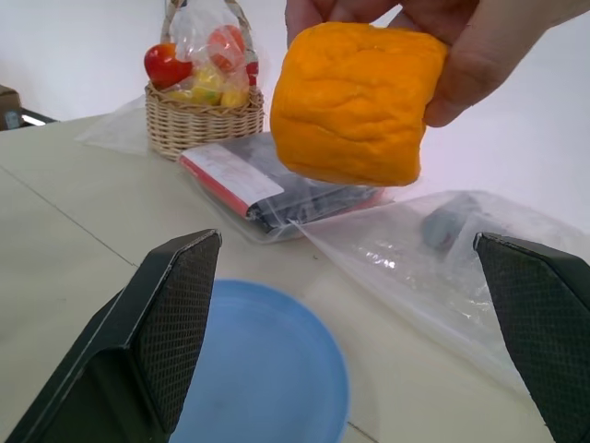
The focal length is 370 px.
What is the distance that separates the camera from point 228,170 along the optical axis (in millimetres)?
462

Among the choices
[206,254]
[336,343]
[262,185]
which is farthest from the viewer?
[262,185]

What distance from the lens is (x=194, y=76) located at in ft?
1.695

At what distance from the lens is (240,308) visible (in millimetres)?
354

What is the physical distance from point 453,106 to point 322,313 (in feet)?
0.908

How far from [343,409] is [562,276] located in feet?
0.774

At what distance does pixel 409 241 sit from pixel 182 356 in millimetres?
440

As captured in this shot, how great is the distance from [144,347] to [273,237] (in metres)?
0.396

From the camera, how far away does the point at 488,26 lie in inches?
4.67

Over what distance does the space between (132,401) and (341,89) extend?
0.108 metres

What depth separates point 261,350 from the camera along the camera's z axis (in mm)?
328

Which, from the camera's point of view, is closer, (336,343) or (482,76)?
(482,76)

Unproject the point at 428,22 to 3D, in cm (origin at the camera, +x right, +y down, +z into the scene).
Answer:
(5.4, -7.8, 14.1)

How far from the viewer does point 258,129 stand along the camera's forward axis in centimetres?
58.7

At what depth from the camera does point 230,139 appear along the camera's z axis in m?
0.527

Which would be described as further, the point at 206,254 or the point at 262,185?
the point at 262,185

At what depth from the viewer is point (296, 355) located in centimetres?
32.3

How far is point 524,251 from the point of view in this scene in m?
0.080

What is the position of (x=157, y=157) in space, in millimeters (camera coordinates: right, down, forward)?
(-218, -106, 596)

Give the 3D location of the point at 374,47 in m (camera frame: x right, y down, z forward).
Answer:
(0.030, -0.061, 0.127)

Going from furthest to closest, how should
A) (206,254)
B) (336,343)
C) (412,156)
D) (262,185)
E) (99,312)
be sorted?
(262,185), (336,343), (412,156), (206,254), (99,312)

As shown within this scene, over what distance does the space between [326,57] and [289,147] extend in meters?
0.034
